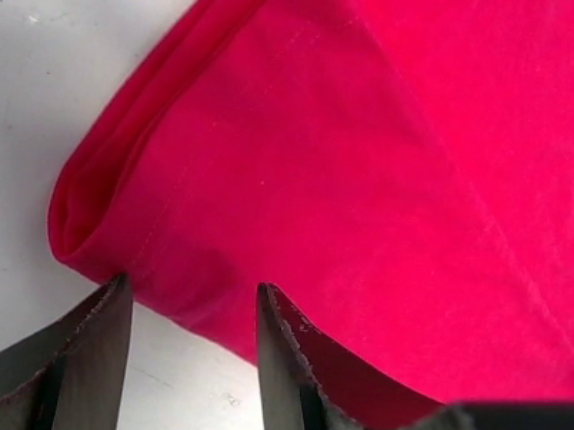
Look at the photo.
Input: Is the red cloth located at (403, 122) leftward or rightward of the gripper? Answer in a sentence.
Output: The red cloth located at (403, 122) is positioned to the gripper's right.
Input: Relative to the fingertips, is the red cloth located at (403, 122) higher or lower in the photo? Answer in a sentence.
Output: In the photo, the red cloth located at (403, 122) appears higher than the fingertips.
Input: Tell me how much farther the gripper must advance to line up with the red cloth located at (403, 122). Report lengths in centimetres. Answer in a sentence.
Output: Depth-wise, along the approach, the red cloth located at (403, 122) lies in front of the fingers by 8.1 centimetres.
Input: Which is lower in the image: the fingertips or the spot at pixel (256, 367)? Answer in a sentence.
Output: In the image, the spot at pixel (256, 367) appears lower than the fingertips.
